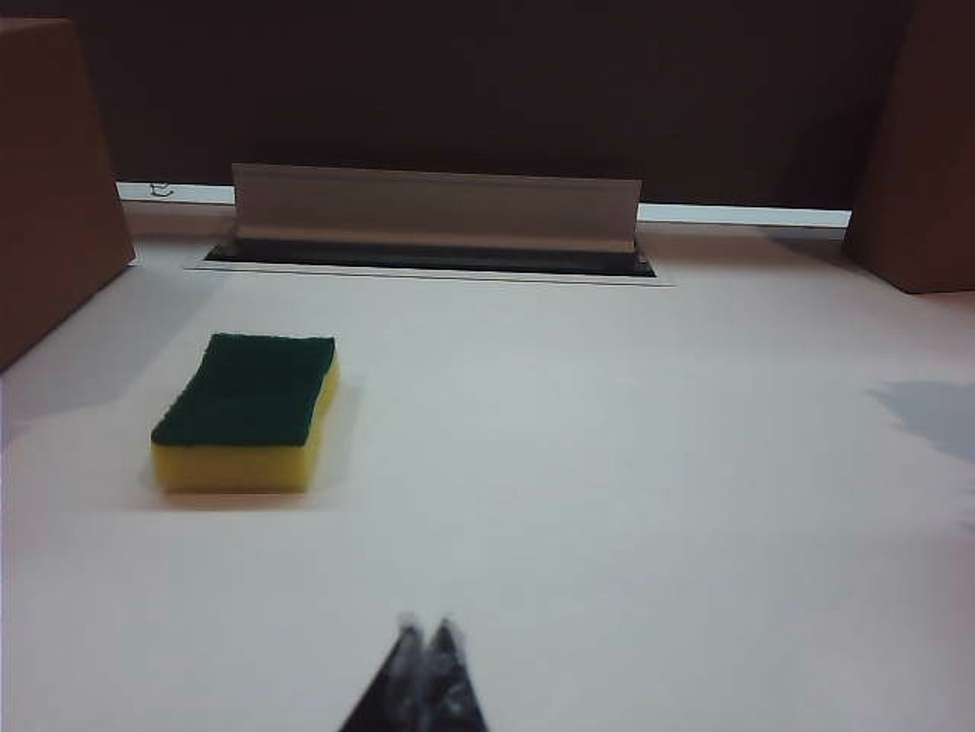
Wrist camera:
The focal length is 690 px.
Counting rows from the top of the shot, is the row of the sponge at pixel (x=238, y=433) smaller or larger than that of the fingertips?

Smaller

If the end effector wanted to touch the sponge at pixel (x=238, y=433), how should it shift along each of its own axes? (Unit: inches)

Left 4.5 inches / down 4.5 inches / forward 7.6 inches

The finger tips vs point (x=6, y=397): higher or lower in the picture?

Lower

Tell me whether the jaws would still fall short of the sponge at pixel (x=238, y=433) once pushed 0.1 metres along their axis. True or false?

True

